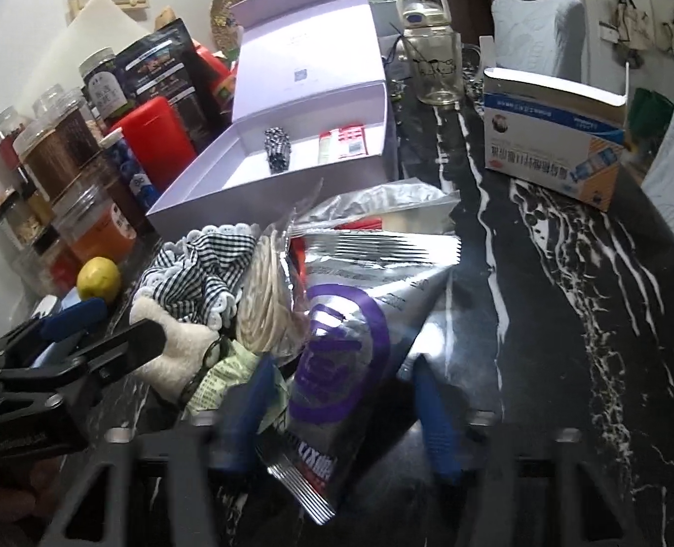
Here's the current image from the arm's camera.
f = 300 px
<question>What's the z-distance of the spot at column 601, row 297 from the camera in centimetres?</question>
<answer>12.7</answer>
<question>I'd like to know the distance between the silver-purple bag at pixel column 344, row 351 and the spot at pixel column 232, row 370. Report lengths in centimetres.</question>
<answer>7.5</answer>
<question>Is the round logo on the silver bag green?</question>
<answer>No, it's purple.</answer>
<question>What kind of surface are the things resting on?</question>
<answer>A glossy black surface with white marble-like veins.</answer>
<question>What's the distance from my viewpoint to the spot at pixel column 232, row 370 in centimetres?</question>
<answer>14.0</answer>
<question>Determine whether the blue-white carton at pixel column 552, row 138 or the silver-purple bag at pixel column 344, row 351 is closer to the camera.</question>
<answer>silver-purple bag</answer>
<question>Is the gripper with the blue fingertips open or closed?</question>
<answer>The gripper is open, with its fingertips apart.</answer>
